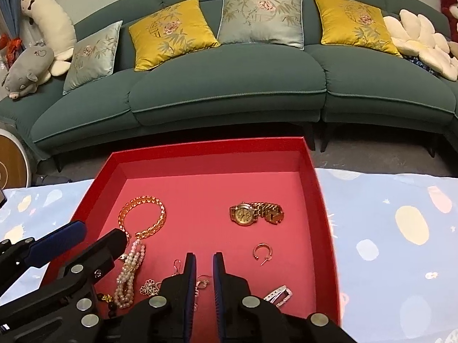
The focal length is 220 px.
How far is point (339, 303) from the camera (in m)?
0.103
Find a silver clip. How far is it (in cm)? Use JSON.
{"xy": [282, 290], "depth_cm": 15.3}
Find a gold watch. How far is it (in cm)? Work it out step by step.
Pixel: (244, 213)
Opposite edges: (230, 214), (283, 214)
Apparent size = 283 - 230 = 53 px
Real size ≈ 5.2 cm
Distance from the camera = focal length · real size / apparent size = 220 · 5.2 / 53 = 21.6 cm
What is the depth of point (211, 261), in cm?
19.6
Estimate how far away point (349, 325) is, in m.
0.126
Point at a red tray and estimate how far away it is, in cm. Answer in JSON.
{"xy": [198, 179], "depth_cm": 27.1}
